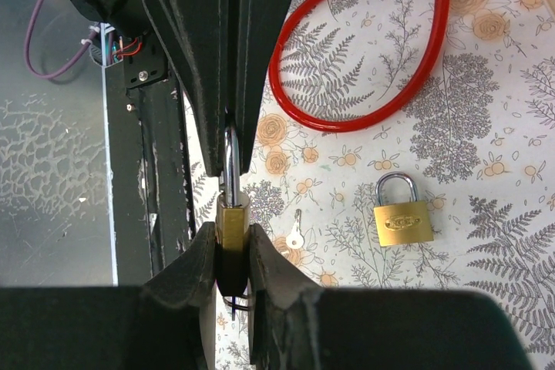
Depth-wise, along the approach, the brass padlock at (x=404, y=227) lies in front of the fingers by 3.7 in.
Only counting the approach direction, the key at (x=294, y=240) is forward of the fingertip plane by 4.5 in.
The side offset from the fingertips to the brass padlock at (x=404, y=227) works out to 6.4 in right.
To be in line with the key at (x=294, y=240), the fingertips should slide 2.6 in right.
